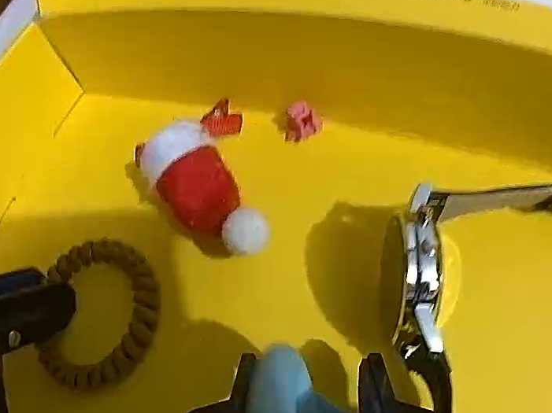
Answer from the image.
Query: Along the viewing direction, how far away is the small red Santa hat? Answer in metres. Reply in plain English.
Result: Roughly 0.162 m from the viewpoint.
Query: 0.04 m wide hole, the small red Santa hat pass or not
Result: yep
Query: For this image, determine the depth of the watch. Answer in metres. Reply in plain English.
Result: I'd say 0.111 m.
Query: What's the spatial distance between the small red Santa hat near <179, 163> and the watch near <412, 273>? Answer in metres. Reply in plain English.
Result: Estimated: 0.092 m.
